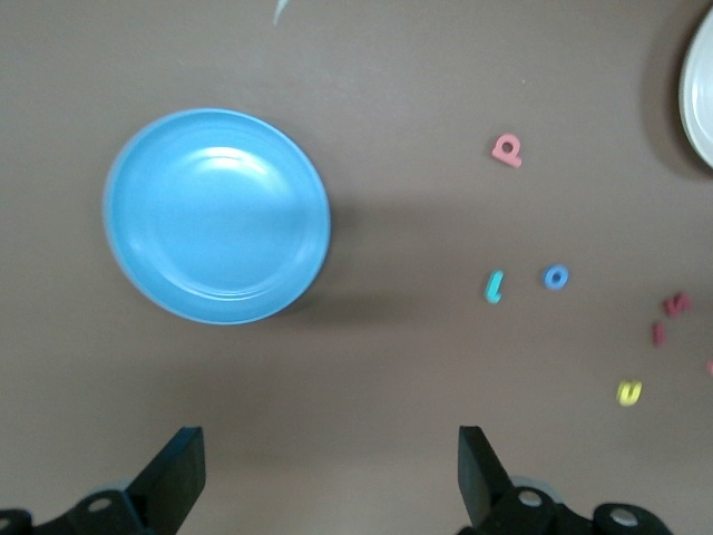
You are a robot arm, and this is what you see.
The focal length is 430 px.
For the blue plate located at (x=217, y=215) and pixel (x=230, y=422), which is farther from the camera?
pixel (x=230, y=422)

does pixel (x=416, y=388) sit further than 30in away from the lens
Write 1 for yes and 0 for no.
0

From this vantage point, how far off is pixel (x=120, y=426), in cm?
46.5cm

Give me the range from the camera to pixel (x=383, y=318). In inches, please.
18.0in

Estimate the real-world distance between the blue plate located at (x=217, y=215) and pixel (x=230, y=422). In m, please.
0.230m

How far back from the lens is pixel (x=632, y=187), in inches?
17.4in

